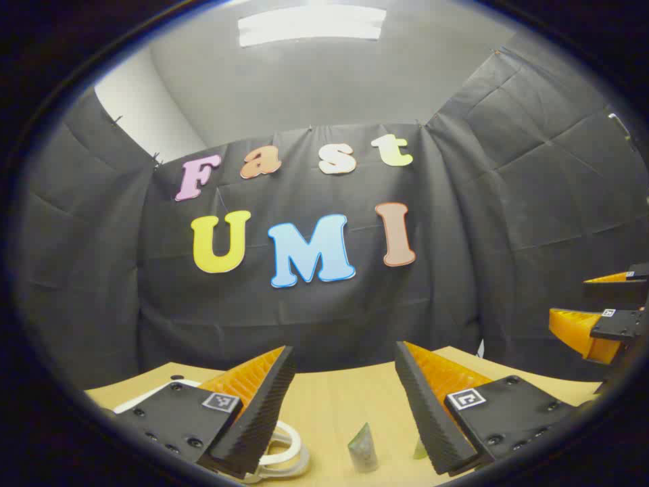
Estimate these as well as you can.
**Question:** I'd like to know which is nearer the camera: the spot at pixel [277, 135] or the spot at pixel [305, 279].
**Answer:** spot at pixel [305, 279]

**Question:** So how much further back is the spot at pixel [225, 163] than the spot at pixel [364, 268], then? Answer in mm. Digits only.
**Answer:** 166

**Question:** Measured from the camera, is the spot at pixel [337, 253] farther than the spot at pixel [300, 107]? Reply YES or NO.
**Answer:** NO

